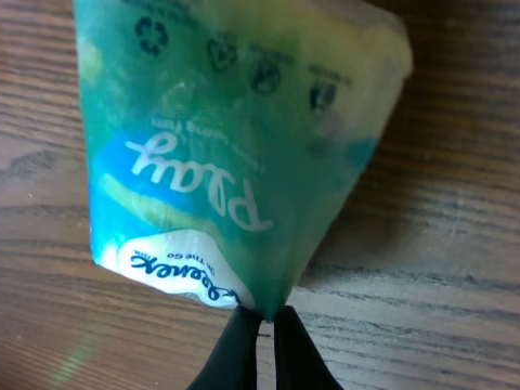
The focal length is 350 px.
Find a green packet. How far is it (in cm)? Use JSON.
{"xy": [239, 90], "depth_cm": 5.9}
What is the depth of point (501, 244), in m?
0.081
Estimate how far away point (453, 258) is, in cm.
8.6
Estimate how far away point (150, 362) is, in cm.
15.5
